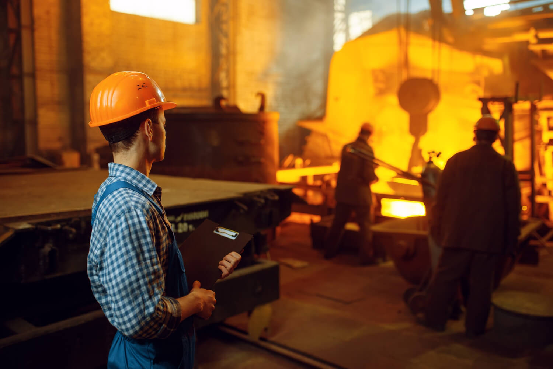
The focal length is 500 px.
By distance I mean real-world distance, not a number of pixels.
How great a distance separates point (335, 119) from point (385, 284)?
28.6ft

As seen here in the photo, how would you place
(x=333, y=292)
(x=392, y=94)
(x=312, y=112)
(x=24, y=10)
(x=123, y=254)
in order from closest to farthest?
1. (x=123, y=254)
2. (x=333, y=292)
3. (x=24, y=10)
4. (x=392, y=94)
5. (x=312, y=112)

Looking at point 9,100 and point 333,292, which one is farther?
point 9,100

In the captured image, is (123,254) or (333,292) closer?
(123,254)

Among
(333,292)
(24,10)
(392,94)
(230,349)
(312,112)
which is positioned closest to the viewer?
(230,349)

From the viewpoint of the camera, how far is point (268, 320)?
400 centimetres

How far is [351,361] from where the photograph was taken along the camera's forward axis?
3.70m

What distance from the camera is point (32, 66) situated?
10273mm

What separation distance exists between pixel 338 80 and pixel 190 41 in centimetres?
416

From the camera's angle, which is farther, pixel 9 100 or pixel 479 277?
pixel 9 100

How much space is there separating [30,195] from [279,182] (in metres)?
6.15

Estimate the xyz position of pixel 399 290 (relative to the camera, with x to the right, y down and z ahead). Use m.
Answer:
(1.36, 1.17, 5.50)

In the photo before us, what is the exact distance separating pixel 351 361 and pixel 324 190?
485 centimetres

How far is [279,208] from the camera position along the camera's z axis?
392 centimetres

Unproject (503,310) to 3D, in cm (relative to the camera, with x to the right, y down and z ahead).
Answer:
(181, 101, 396)

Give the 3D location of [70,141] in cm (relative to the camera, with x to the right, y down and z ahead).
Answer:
(-463, -97, 1121)

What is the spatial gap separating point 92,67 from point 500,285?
9341mm

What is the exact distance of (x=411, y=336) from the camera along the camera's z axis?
4.22m

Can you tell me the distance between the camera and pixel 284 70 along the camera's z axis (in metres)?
16.0

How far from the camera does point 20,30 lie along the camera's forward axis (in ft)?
33.1

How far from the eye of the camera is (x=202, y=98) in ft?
45.5

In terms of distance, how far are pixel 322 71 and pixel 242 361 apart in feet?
47.8

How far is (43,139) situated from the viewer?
35.2 ft
